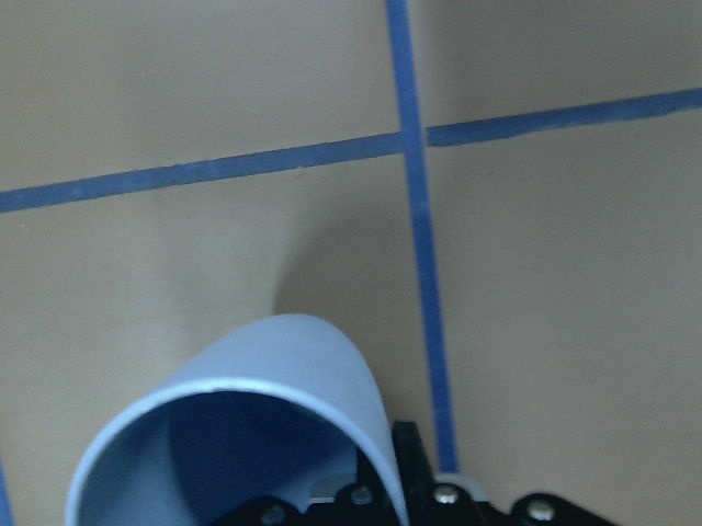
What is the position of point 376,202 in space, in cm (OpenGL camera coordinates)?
(1.0, 2.9, -24.7)

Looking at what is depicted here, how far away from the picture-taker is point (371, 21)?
23.7cm

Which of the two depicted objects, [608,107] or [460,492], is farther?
[608,107]

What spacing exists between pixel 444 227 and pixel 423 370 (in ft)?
0.241

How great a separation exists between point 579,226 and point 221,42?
0.193 meters

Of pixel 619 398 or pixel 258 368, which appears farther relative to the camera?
pixel 619 398

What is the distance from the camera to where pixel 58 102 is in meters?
0.243

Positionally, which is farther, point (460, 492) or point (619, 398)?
point (619, 398)

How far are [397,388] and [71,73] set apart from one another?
0.221 meters

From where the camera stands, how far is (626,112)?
0.787 feet

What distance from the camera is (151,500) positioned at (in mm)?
161

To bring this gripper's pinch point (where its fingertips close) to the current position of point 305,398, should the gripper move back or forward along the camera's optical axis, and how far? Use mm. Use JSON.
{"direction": "back", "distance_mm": 27}

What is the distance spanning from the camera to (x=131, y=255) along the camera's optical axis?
0.252 metres

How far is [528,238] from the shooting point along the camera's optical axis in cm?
24.8

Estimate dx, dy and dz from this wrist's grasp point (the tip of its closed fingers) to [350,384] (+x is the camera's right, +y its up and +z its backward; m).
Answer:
(-0.014, 0.019, -0.006)

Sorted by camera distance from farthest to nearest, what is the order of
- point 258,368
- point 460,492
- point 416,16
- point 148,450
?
point 416,16, point 148,450, point 258,368, point 460,492

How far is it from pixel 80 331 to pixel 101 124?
0.341 ft

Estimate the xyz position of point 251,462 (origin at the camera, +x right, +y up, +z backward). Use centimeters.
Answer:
(-4.3, -8.3, -21.0)

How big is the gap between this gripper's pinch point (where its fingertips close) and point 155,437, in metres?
0.079

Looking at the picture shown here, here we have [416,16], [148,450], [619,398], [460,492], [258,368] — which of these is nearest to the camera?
[460,492]

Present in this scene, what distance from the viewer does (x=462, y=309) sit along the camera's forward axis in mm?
253

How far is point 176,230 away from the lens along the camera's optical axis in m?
0.250

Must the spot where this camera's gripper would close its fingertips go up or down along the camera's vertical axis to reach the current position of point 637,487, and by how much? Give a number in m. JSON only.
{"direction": "down", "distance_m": 0.059}

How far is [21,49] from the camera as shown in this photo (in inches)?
9.46

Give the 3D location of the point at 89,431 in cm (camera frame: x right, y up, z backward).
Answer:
(-13.9, -8.8, -26.4)

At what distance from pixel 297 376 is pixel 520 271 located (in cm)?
14.6

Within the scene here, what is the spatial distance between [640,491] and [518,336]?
0.106 meters
